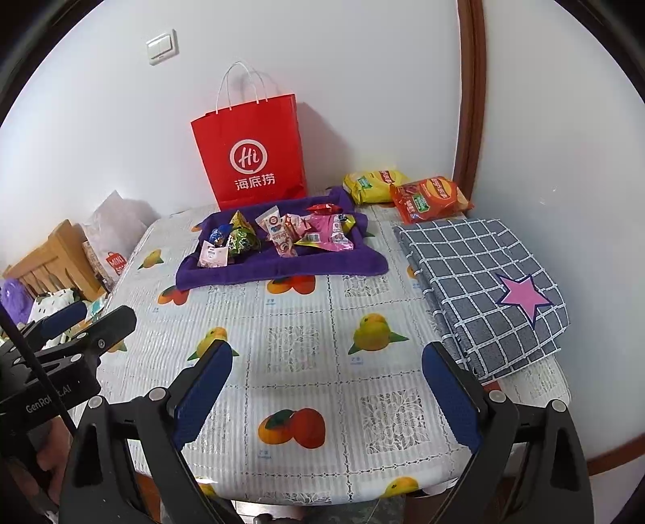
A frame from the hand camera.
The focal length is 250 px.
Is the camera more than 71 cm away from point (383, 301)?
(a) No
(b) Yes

a

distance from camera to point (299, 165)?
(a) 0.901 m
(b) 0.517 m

b

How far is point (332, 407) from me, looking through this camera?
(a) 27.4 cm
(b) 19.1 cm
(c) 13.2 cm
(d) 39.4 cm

a

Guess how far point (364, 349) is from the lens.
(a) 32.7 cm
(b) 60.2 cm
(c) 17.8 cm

a

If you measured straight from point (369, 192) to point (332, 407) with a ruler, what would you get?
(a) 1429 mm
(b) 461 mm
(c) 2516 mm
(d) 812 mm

b

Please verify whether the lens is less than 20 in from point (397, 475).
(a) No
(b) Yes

b

